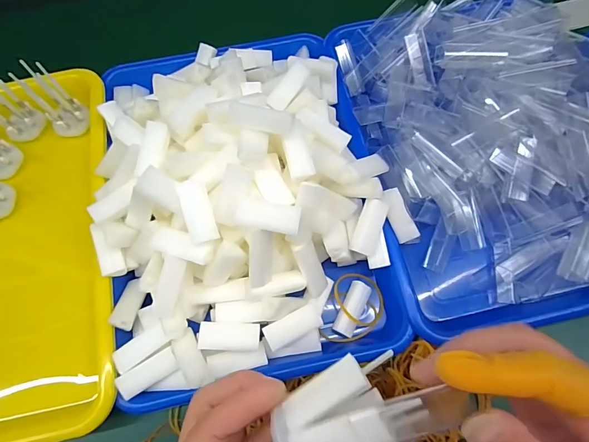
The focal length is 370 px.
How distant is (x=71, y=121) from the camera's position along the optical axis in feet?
1.217

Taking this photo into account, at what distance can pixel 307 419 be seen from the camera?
18.1 cm

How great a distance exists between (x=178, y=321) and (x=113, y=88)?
10.19 inches

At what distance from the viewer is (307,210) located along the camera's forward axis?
0.897 feet

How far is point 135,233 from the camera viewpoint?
295mm

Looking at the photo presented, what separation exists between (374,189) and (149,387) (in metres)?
0.227

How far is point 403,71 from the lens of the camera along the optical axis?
36.3 cm

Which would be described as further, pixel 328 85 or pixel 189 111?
pixel 328 85

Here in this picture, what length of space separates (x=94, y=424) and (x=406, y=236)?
27.7 centimetres

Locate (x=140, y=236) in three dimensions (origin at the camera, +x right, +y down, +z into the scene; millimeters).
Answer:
(-123, 12, 293)

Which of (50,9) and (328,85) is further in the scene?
(50,9)

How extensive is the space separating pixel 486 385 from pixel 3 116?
45.5cm

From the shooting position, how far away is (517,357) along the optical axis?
0.151 metres

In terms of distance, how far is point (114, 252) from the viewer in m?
0.291

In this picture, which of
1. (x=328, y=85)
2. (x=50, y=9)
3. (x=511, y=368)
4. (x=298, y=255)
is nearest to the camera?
(x=511, y=368)

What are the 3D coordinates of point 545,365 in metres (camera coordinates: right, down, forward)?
(0.102, 0.059, 0.149)

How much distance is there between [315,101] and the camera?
0.986 ft

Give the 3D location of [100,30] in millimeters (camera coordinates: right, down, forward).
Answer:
(-688, -674, 1302)

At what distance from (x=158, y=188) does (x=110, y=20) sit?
1.387m

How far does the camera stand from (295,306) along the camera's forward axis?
28.9cm

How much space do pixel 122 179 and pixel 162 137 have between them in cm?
4.8

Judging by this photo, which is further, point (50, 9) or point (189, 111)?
point (50, 9)

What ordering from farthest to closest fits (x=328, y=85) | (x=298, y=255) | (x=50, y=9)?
(x=50, y=9)
(x=328, y=85)
(x=298, y=255)
